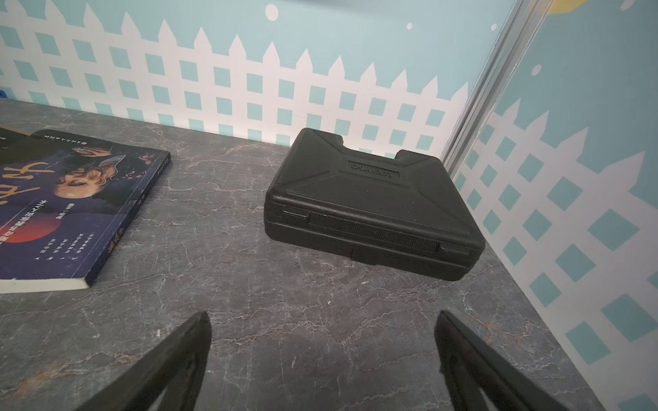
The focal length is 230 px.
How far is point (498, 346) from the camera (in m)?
0.218
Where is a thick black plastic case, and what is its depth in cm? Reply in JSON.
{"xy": [366, 207], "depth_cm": 24.1}
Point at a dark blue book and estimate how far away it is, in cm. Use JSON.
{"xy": [76, 183], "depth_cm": 26.0}
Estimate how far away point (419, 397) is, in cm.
17.6
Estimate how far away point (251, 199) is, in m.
0.318
